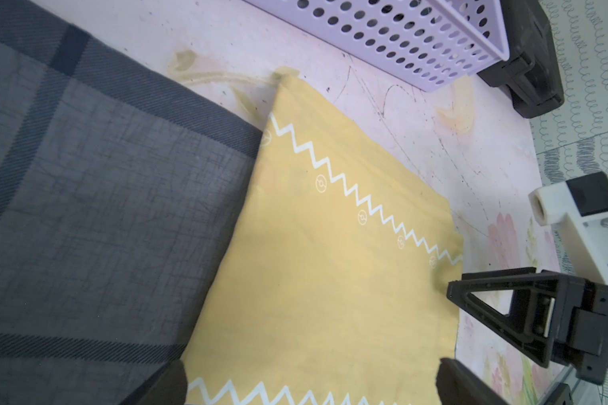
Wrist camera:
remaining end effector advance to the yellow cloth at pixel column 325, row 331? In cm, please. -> 7 centimeters
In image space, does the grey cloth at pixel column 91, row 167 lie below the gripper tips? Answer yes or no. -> no
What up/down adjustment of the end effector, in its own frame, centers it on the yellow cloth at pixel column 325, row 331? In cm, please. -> 5 centimeters down
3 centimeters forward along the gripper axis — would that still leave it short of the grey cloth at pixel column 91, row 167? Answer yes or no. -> yes
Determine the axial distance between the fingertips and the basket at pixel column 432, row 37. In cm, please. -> 23 centimeters
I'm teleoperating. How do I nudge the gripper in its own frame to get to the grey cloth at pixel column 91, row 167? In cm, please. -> 10 centimeters to the left; 5 centimeters up; 6 centimeters forward
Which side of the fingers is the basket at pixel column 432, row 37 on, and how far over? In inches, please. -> 4 inches to the right
